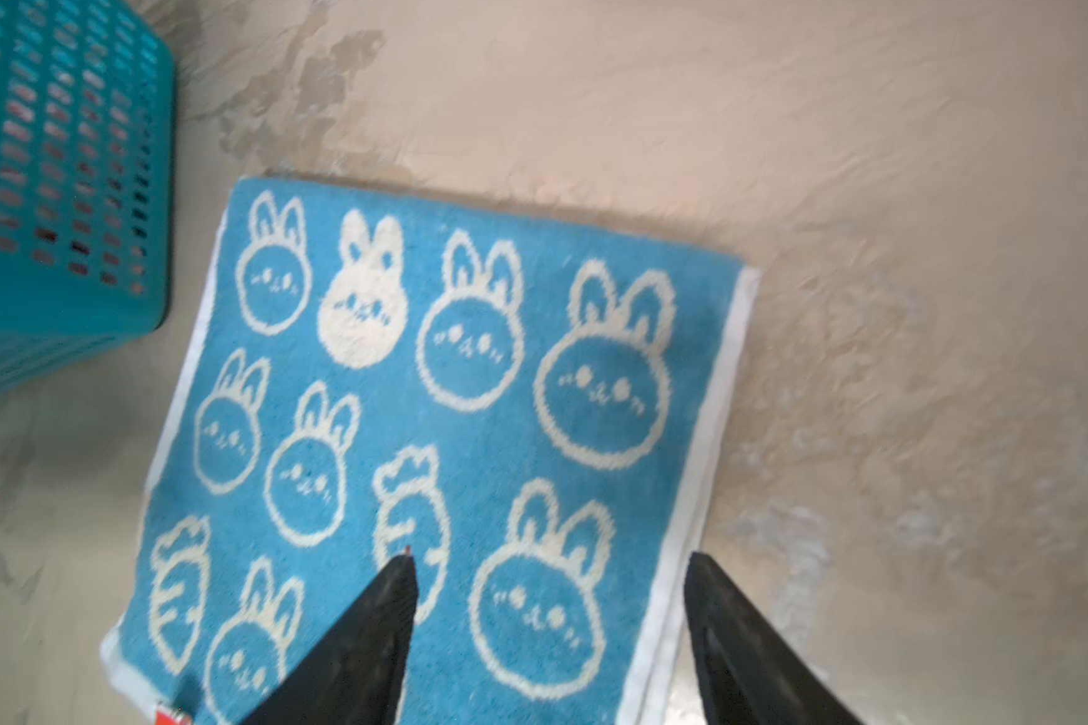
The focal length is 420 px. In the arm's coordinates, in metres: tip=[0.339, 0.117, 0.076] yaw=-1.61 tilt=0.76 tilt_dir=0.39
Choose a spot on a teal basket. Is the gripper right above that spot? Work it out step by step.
Teal basket: at (68, 71)
Where the gripper would land: (605, 534)
Error right in the image: about -0.266 m
Error up in the image: about 0.208 m
Image right, in the arm's axes = (cos(yaw), sin(yaw)) = (cos(-1.61), sin(-1.61)) = (-0.039, -0.999)
Image up, in the arm's axes = (-sin(yaw), cos(yaw)) = (0.999, -0.039)
Move = error right * image right + error up * image up = -0.266 * (-0.039, -0.999) + 0.208 * (0.999, -0.039) = (0.218, 0.258) m
New position = tip + move = (0.339, 0.117) + (0.218, 0.258) = (0.557, 0.375) m
Distance to move = sqrt(0.218^2 + 0.258^2) = 0.338 m
Lined up (within 0.02 m)? 0.338 >= 0.02, so no
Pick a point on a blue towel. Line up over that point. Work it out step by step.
Blue towel: at (455, 383)
Where the gripper would land: (605, 534)
Error right in the image: about -0.061 m
Error up in the image: about 0.052 m
Image right, in the arm's axes = (cos(yaw), sin(yaw)) = (cos(-1.61), sin(-1.61)) = (-0.039, -0.999)
Image up, in the arm's axes = (-sin(yaw), cos(yaw)) = (0.999, -0.039)
Move = error right * image right + error up * image up = -0.061 * (-0.039, -0.999) + 0.052 * (0.999, -0.039) = (0.054, 0.059) m
New position = tip + move = (0.339, 0.117) + (0.054, 0.059) = (0.393, 0.176) m
Distance to move = sqrt(0.054^2 + 0.059^2) = 0.080 m
Lined up to begin with (within 0.02 m)? 0.080 >= 0.02, so no
